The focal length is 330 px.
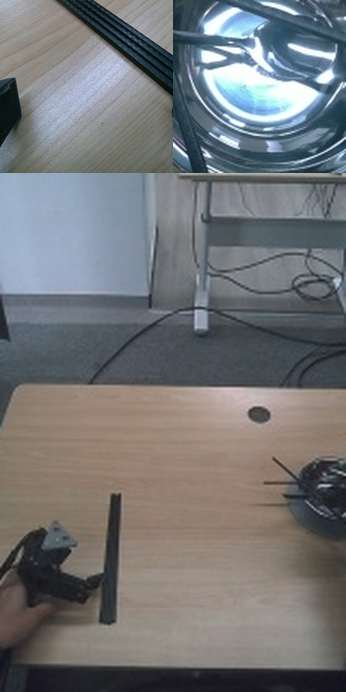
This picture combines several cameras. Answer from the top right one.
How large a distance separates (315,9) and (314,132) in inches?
2.65

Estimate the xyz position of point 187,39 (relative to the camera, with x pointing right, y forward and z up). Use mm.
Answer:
(-35, 154, 23)

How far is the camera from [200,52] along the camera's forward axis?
0.177 m

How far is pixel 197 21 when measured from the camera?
0.174m

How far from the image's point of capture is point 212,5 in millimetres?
177

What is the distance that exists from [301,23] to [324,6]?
0.047 meters

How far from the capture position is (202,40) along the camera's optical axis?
0.160 m

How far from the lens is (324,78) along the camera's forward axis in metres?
0.182

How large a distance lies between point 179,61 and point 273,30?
53 mm

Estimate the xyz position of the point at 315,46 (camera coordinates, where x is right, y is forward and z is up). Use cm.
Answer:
(2.9, 17.5, 2.1)

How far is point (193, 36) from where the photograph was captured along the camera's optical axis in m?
0.156

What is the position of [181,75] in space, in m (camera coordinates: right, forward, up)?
(-0.042, 0.171, 0.006)

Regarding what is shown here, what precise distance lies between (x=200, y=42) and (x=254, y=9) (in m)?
0.036

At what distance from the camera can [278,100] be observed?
0.599ft

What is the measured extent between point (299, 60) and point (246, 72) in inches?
1.18

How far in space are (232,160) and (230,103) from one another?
4.2cm

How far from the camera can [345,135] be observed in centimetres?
15.8

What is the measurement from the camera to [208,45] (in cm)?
16.5
